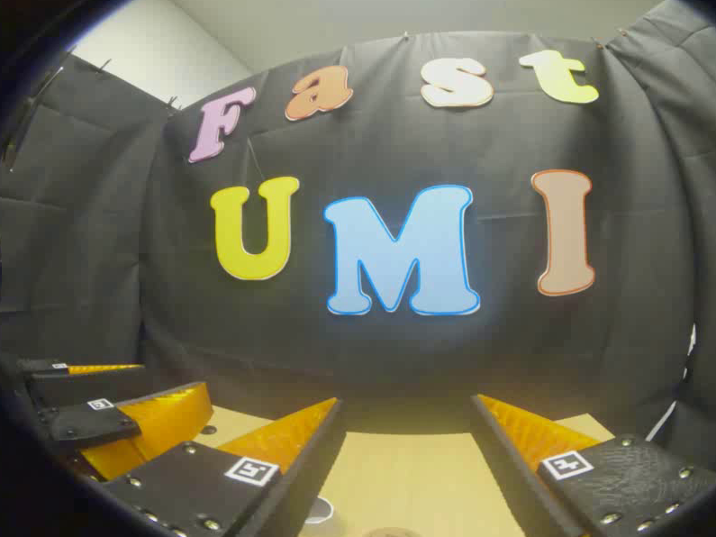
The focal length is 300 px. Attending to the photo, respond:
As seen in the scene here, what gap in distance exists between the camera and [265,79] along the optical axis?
0.750m

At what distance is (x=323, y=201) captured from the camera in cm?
65.4

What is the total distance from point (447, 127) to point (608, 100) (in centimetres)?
55.7

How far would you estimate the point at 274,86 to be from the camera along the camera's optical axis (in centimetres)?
73.3

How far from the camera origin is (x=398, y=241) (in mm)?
589

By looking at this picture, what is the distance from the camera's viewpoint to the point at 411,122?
0.612 m

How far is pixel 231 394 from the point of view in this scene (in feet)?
2.360

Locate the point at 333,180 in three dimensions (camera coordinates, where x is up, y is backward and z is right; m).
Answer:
(0.234, -0.653, -0.063)

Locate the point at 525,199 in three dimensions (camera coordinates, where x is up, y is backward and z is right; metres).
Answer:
(0.174, -0.534, 0.359)

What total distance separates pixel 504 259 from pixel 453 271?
0.376ft

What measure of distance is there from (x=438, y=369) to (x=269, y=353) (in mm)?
409

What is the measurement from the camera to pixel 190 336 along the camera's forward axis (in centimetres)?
74.2

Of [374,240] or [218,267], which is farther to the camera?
[218,267]

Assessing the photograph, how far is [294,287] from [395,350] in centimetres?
27.7

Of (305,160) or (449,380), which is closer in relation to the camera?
(449,380)

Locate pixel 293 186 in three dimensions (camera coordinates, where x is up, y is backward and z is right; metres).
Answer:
(0.226, -0.679, -0.166)

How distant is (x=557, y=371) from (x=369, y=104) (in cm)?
89.3

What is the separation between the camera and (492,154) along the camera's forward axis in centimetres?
55.7

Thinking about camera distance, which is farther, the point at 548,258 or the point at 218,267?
the point at 218,267

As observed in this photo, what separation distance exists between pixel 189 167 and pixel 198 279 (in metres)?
0.412

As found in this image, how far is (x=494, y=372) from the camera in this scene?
0.544 m
